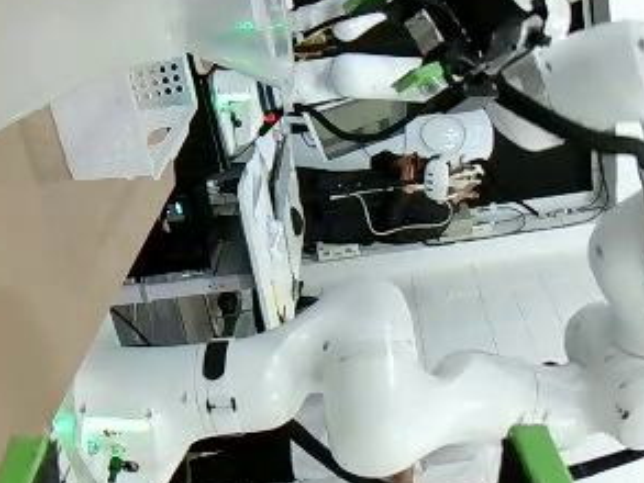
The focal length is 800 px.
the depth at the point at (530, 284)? It's roughly 4.60 m from the lens.
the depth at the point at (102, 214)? It's roughly 0.69 m from the lens.
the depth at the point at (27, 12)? It's roughly 0.35 m from the lens.
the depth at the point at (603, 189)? It's roughly 5.10 m from the lens.
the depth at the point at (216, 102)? It's roughly 1.88 m from the lens.
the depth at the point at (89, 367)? It's roughly 0.88 m from the lens.
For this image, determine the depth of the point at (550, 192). Roughly 5.12 m.
